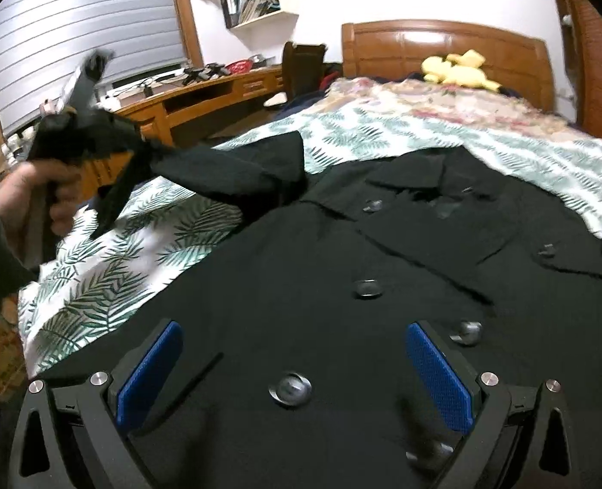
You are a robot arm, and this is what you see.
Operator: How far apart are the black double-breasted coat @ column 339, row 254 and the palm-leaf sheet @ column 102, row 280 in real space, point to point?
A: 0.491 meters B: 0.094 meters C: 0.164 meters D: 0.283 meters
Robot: D
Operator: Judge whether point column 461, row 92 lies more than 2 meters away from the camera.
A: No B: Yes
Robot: A
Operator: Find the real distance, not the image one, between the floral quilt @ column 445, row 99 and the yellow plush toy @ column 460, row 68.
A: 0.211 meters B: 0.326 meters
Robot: B
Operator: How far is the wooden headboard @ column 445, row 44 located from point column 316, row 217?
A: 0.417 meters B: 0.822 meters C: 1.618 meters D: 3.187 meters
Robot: C
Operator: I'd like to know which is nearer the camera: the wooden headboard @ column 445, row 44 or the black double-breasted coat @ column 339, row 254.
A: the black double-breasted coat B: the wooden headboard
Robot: A
